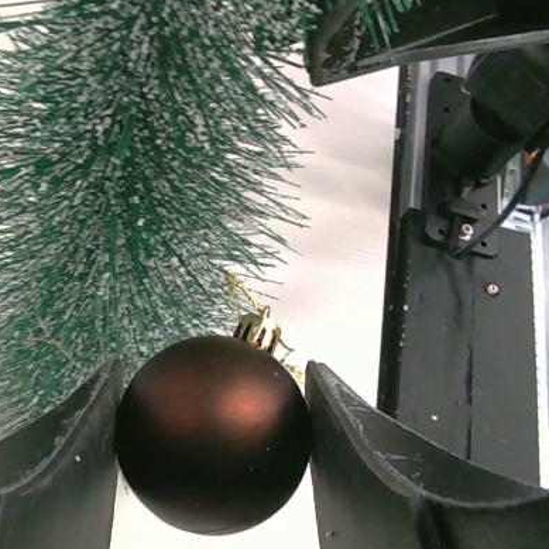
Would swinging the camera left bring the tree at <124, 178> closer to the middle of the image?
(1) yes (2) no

1

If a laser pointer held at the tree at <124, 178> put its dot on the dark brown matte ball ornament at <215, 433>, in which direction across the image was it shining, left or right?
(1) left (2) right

2

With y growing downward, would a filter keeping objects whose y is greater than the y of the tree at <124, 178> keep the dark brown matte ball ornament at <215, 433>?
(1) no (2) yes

2

